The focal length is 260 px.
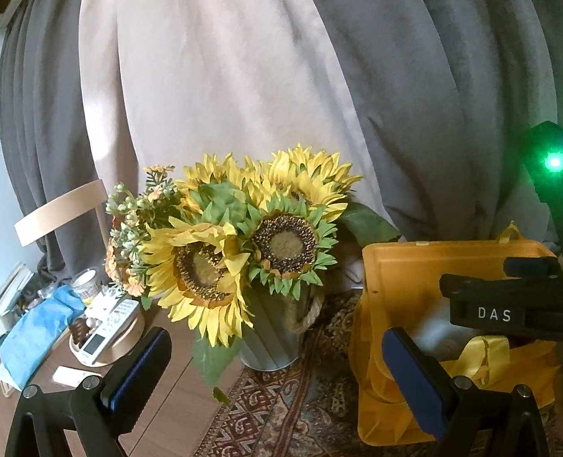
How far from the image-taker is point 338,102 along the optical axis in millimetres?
355

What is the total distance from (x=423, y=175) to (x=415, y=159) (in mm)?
25

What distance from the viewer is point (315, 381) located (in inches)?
10.99

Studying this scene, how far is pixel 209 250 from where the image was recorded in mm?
166

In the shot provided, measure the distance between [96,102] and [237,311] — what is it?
19.72 inches

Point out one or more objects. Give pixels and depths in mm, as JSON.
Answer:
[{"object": "patterned rug", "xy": [300, 443], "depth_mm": 202}, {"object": "sunflower vase", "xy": [275, 326], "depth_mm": 259}, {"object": "yellow bin", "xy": [400, 289], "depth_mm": 297}]

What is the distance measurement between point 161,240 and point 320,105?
255 millimetres

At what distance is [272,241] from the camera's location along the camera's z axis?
181mm

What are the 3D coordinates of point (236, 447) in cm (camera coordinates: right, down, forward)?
(-4.9, 24.0, 20.3)

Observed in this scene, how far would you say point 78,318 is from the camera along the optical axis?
385mm

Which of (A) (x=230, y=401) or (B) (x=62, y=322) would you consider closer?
(A) (x=230, y=401)

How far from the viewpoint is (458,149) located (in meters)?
0.27

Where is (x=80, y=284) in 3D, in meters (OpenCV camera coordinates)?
(-0.449, 0.112, 0.434)

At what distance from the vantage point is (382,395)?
144 mm

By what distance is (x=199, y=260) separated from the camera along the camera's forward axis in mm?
176

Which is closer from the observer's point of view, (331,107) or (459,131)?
(459,131)

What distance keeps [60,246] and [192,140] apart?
19.87 inches
